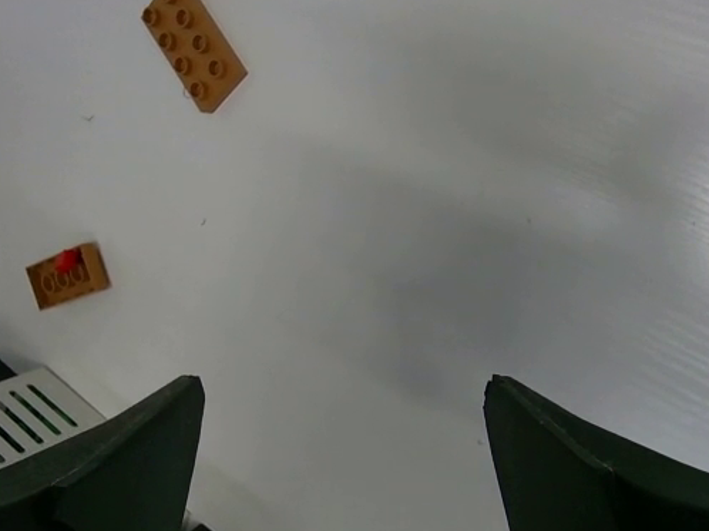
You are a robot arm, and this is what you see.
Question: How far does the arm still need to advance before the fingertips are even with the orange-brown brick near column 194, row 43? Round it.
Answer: About 8 inches.

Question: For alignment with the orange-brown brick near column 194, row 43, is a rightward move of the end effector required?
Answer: no

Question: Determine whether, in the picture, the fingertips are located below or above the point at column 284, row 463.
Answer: Above.

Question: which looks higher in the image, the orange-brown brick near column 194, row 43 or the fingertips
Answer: The orange-brown brick near column 194, row 43.

